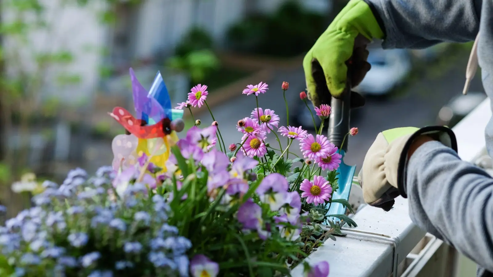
What's the straight distance from the garden trowel @ x=338, y=132 over to the glove cuff @ x=430, y=132?
A) 149mm
B) 302mm
B
Would a ruler show the black tool handle @ x=340, y=117 as wider than 50mm?
A) Yes
B) No
B
Is the glove cuff @ x=430, y=132 or the black tool handle @ x=340, y=117 the nearer one?
A) the black tool handle
B) the glove cuff
B
Real size comparison: the black tool handle @ x=340, y=117 versus the glove cuff @ x=430, y=132. Which is bigger?
A) the black tool handle
B) the glove cuff
A
Between the beige gardening glove @ x=394, y=162 and the garden trowel @ x=338, y=132, which is at greater depth?
A) the beige gardening glove
B) the garden trowel
B
